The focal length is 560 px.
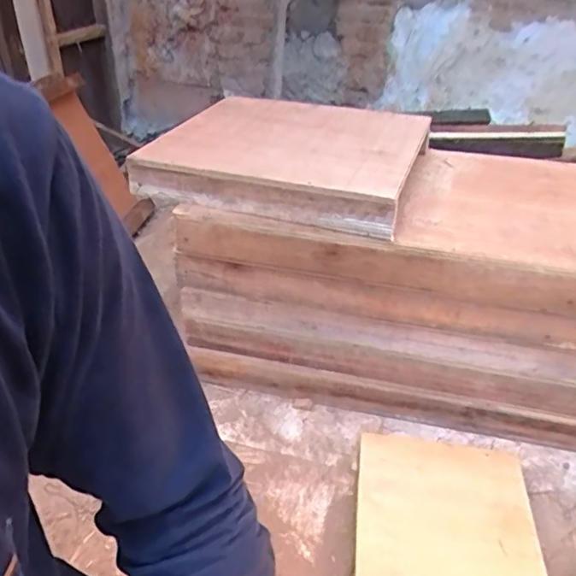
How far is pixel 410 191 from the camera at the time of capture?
101.4 cm

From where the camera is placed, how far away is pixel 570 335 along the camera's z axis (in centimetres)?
84.5

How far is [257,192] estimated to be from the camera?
874 millimetres

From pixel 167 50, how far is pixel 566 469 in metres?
2.076

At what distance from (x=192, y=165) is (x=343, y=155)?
250mm

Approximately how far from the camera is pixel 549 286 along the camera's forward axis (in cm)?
79.2

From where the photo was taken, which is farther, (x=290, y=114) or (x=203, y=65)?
(x=203, y=65)

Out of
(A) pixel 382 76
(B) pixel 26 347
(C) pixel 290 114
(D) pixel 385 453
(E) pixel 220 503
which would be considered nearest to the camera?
(B) pixel 26 347

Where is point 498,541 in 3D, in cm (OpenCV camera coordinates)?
(29.4, 35.4, 77.7)

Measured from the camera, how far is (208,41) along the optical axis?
221.1 centimetres

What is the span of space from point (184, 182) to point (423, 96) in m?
1.484

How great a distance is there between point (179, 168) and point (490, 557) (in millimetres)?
744

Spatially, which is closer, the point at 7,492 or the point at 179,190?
the point at 7,492

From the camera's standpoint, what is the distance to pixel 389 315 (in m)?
0.926

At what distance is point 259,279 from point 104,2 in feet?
5.933

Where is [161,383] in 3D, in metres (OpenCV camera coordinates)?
(-0.071, 0.054, 0.313)

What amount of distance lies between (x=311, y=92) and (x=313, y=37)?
0.205 metres

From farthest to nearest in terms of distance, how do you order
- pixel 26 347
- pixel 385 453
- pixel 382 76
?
pixel 382 76 > pixel 385 453 > pixel 26 347

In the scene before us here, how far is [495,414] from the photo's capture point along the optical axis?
0.966 metres

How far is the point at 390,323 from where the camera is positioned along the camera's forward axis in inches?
36.84

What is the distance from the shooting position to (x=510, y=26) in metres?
1.934

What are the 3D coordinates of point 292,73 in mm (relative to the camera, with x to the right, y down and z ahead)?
(19, -854, 2212)

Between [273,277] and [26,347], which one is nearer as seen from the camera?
[26,347]
